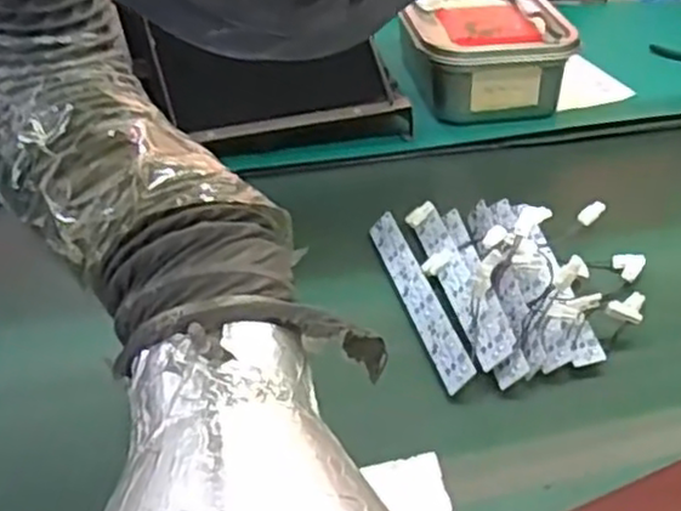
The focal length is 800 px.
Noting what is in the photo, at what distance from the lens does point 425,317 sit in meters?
0.584

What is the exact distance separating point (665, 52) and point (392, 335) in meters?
0.625

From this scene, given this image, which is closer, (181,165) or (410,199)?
(181,165)

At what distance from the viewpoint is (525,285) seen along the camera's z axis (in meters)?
0.600

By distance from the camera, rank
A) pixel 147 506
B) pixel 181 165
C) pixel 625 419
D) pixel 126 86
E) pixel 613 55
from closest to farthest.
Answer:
pixel 147 506, pixel 181 165, pixel 126 86, pixel 625 419, pixel 613 55

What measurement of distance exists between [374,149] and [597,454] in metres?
0.391

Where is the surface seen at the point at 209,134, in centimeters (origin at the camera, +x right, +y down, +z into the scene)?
(-11.4, -11.0, 74.4)

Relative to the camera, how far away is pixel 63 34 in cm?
40.4

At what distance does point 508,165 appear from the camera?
752 mm

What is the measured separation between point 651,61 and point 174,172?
759 millimetres

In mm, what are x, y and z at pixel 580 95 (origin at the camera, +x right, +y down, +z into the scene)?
(271, -182, 867)

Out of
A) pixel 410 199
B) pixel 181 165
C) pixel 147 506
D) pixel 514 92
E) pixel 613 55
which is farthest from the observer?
pixel 613 55

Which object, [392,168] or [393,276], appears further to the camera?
[392,168]

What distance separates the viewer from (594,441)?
503mm

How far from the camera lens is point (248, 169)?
28.80 inches

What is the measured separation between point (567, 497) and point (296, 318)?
0.219 meters

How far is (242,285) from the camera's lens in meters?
0.355

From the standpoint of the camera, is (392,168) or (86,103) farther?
(392,168)

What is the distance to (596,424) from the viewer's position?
52.1 cm

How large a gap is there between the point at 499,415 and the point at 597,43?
0.635 m

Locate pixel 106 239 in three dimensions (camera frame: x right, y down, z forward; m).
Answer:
(-0.099, -0.007, 0.369)

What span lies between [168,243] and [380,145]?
45.2 cm

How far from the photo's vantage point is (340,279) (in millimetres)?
626
